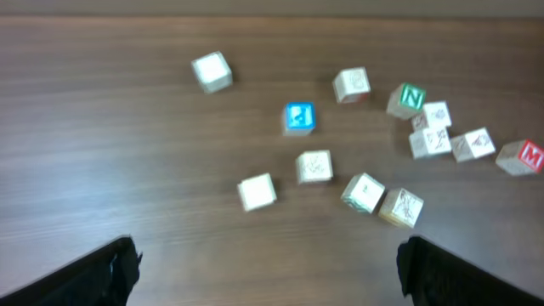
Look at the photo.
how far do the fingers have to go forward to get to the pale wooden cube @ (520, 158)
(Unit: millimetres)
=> 217 mm.
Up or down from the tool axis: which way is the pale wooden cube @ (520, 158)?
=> Down.
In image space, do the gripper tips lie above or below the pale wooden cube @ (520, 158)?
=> Below.
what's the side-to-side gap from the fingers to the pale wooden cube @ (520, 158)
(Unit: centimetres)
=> 29 cm right.
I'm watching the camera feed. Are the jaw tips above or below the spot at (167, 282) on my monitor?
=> Above.
